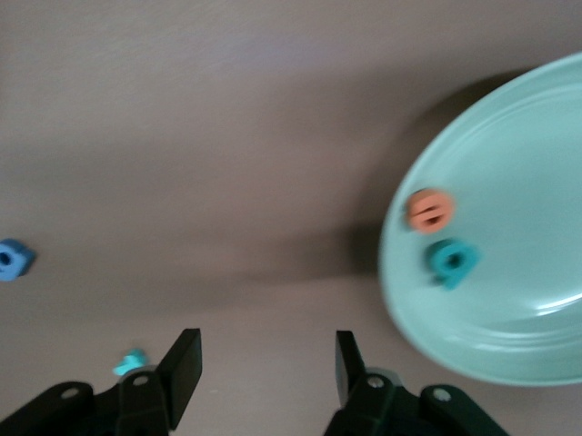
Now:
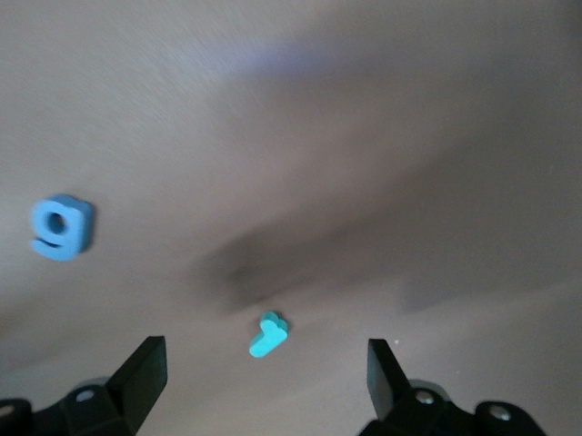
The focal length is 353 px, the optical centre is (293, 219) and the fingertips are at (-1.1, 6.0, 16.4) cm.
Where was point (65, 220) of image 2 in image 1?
[11, 258]
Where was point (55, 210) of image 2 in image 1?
[5, 251]
